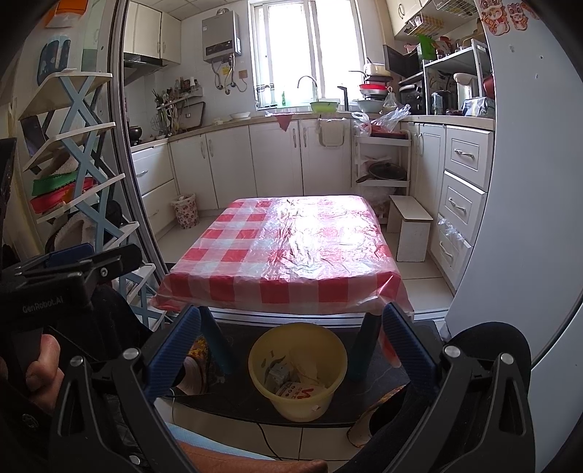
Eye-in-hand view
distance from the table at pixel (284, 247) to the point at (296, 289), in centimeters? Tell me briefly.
Straight line: 14.6 cm.

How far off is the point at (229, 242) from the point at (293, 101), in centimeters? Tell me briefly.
Around 189.1 cm.

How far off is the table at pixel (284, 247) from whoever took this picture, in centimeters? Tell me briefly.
54.1 cm or so.

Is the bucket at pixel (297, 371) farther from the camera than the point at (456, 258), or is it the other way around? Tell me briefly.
Looks like the point at (456, 258).

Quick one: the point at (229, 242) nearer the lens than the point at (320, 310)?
no

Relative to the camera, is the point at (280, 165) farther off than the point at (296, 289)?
yes

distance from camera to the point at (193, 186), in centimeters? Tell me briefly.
I'd say 179.6 cm.

